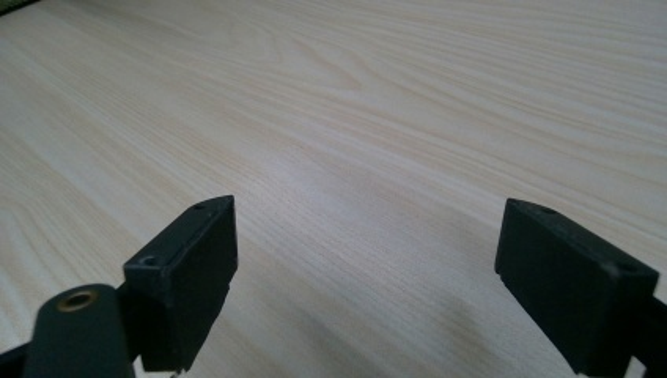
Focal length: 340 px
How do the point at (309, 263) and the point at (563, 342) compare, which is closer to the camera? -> the point at (563, 342)
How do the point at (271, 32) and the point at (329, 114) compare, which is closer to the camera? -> the point at (329, 114)
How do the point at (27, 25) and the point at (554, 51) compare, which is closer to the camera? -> the point at (554, 51)
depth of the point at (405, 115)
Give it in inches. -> 6.9 inches
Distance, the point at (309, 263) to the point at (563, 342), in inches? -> 3.3 inches
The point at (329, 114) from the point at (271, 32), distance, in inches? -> 3.7 inches
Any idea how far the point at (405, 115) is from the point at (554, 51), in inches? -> 4.2 inches
